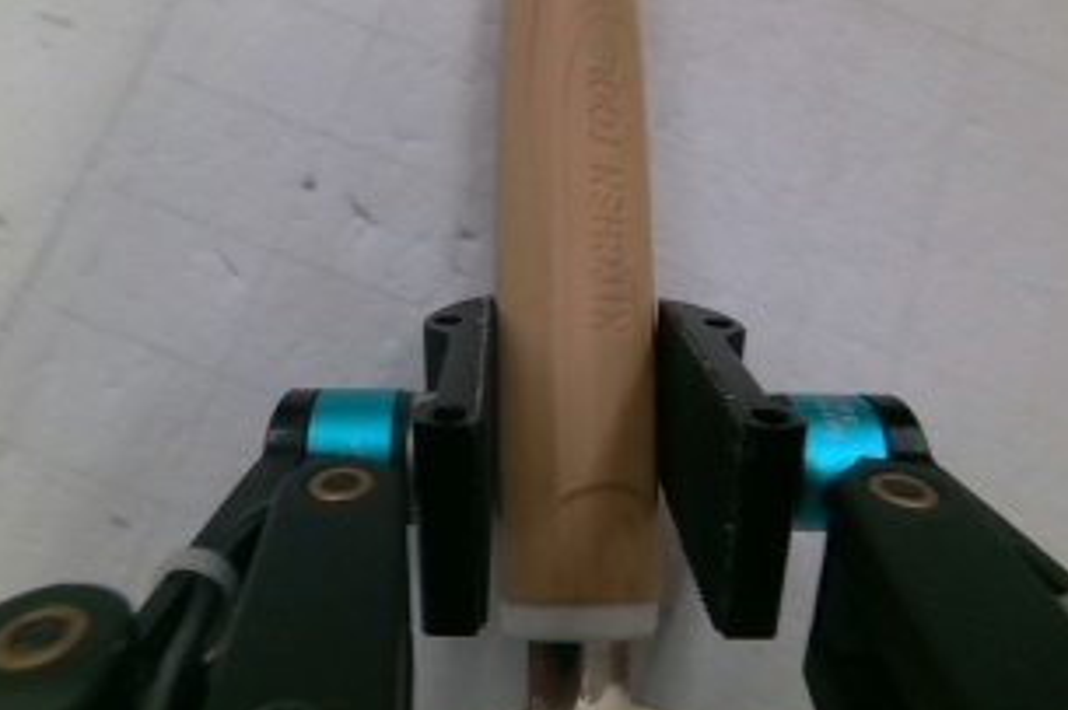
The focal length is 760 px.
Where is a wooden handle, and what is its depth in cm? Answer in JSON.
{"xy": [572, 246], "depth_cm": 9.1}
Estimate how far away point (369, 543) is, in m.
0.061
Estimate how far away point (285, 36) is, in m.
0.120
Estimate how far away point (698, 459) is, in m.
0.080
